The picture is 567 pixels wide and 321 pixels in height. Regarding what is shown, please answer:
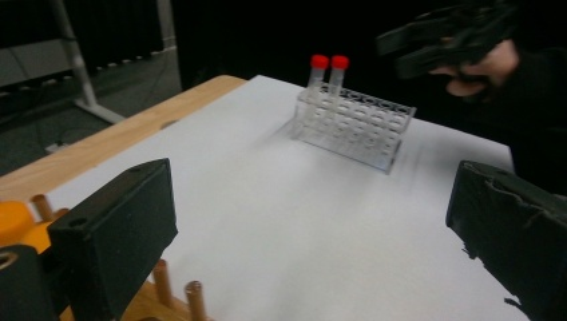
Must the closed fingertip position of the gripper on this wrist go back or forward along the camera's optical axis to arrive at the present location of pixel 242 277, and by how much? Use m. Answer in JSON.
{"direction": "forward", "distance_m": 0.148}

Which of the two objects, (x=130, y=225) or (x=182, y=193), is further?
(x=182, y=193)

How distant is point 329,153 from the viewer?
0.431 meters

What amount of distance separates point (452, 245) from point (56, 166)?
0.497m

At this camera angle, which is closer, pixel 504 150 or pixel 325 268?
pixel 325 268

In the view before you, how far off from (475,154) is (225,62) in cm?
134.7

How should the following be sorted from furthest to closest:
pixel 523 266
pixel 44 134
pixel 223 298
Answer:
pixel 44 134 → pixel 223 298 → pixel 523 266

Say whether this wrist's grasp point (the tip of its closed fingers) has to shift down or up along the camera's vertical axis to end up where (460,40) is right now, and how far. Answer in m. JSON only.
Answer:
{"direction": "up", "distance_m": 0.129}

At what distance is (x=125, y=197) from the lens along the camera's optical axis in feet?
0.221

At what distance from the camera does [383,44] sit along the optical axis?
37.9 centimetres

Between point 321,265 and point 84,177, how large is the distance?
293 millimetres

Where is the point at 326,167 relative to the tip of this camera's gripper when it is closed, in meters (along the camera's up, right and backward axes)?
(-0.002, 0.050, -0.290)

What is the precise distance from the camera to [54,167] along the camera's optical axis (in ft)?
1.252

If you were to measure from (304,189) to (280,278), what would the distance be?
127 mm

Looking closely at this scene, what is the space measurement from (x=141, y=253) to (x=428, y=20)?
40.2cm

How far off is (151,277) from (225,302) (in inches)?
2.70

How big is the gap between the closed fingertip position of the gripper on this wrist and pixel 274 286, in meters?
0.178

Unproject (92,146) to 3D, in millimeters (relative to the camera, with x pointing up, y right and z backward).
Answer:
(22, -281, -426)

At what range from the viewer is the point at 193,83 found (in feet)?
5.066

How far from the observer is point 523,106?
0.355m

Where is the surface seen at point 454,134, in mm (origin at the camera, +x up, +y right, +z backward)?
(48, 304, -516)

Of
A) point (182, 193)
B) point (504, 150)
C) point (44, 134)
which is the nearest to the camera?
point (182, 193)

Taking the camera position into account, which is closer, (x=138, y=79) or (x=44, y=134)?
(x=44, y=134)

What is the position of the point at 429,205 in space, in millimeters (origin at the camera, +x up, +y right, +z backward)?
(-55, 182, -361)

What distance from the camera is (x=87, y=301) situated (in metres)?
0.060

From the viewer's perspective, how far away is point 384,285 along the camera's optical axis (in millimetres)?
268

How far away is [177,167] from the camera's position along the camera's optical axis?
0.375 meters
